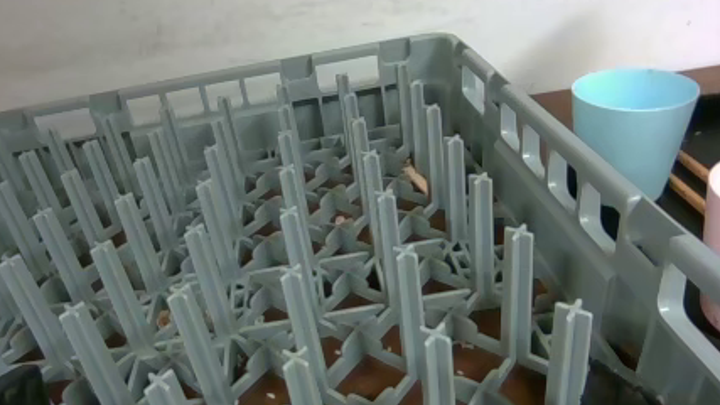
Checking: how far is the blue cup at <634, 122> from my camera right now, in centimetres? 36.9
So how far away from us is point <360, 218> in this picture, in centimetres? 41.8
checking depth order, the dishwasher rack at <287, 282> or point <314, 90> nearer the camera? dishwasher rack at <287, 282>
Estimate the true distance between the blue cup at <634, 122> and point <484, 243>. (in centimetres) 14.1
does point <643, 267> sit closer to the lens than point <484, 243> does yes
